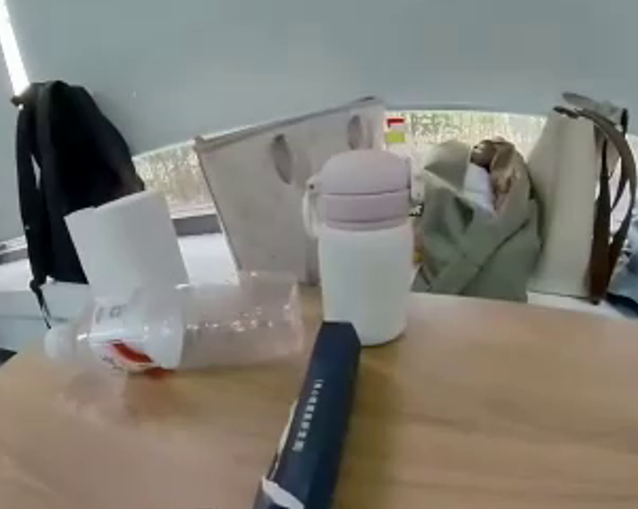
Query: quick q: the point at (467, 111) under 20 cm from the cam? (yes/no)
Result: No.
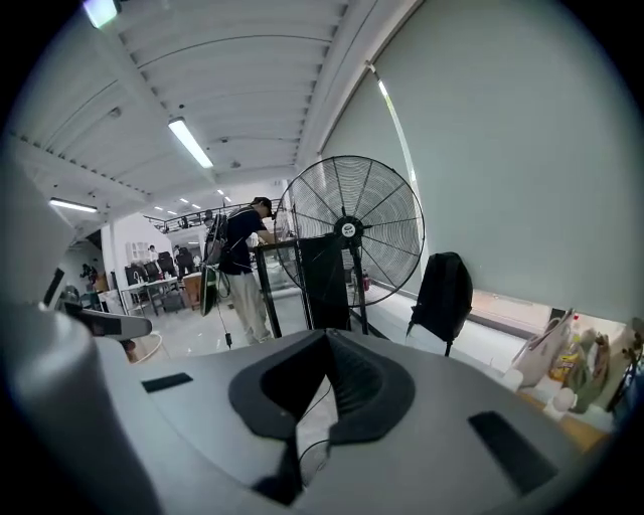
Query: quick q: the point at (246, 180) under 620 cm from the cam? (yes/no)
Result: Yes.
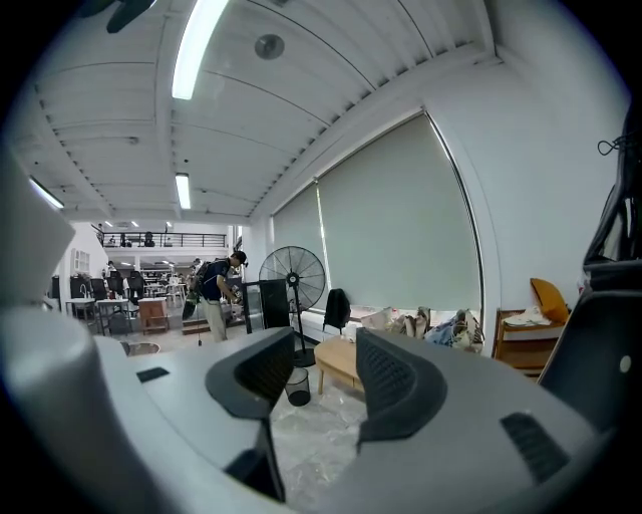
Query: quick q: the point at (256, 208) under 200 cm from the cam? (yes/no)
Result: No.
